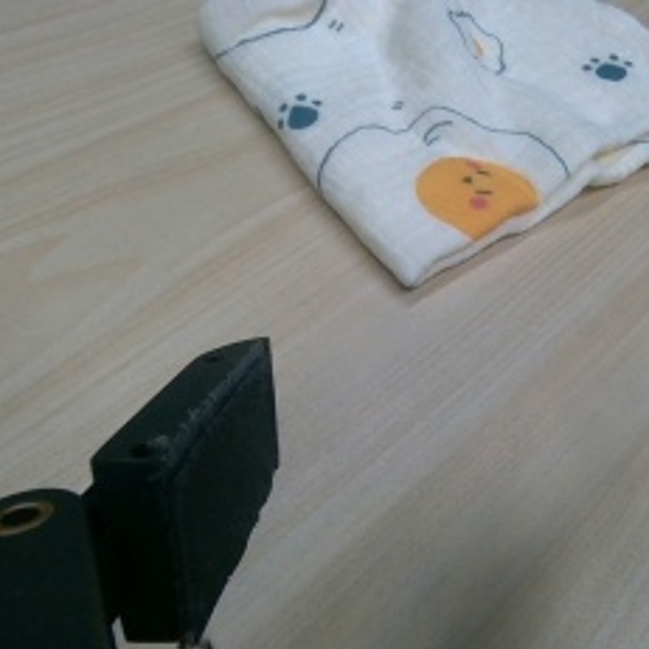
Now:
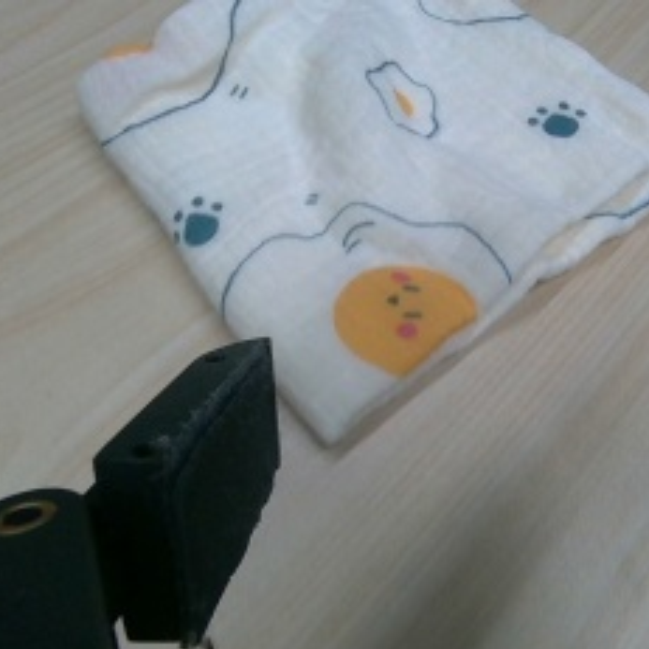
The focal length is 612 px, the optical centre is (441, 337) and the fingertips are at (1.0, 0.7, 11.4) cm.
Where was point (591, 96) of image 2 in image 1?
[638, 51]
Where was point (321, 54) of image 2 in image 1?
[408, 1]
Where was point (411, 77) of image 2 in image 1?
[482, 28]
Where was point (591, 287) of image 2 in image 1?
[635, 200]
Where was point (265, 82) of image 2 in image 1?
[358, 21]
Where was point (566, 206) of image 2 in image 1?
[615, 129]
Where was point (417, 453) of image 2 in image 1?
[483, 304]
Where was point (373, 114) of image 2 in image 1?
[454, 43]
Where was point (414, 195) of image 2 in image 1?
[487, 106]
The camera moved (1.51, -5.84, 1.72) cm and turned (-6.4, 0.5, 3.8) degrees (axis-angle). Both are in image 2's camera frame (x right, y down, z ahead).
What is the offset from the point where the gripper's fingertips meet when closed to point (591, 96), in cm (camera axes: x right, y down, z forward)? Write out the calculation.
Same point in image 1: (638, 51)
Lens distortion: small
With the camera's turn undone = (638, 51) rotated by (6.4, -0.5, -3.8) degrees = (621, -50)
Disparity in y = -50 - 96 = -146 px
Pixels from centre = -50 - 337 = -387 px
Depth = (focal length * move down - pixels from centre * move ahead) / disparity = (612 * (-5.84) - (-387) * 1.72) / (-146) = (-3574.08 - (-665.64)) / (-146) = -2908.44 / (-146) = 19.9 cm
Right of the camera = (x - centre x) * depth / focal length = (591 - 441) * 19.9 / 612 = 4.9 cm
Down from the camera = (y - centre y) * depth / focal length = (96 - 337) * 19.9 / 612 = -7.8 cm
From the fingertips = (right, down, depth) - fingertips = (4.9, -7.8, 19.9) - (1.0, 0.7, 11.4) = (3.9, -8.5, 8.5) cm
Is that point where the fingertips would close? no
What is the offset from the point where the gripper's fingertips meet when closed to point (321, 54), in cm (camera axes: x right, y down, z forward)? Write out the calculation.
Same point in image 1: (408, 1)
Lens distortion: small
With the camera's turn undone = (408, 1) rotated by (6.4, -0.5, -3.8) degrees = (374, -91)
Disparity in y = -91 - 54 = -145 px
Pixels from centre = -91 - 337 = -428 px
Depth = (focal length * move down - pixels from centre * move ahead) / disparity = (612 * (-5.84) - (-428) * 1.72) / (-145) = (-3574.08 - (-736.16)) / (-145) = -2837.92 / (-145) = 19.6 cm
Right of the camera = (x - centre x) * depth / focal length = (321 - 441) * 19.6 / 612 = -3.8 cm
Down from the camera = (y - centre y) * depth / focal length = (54 - 337) * 19.6 / 612 = -9.1 cm
From the fingertips = (right, down, depth) - fingertips = (-3.8, -9.1, 19.6) - (1.0, 0.7, 11.4) = (-4.8, -9.8, 8.2) cm
Is that point where the fingertips would close? no
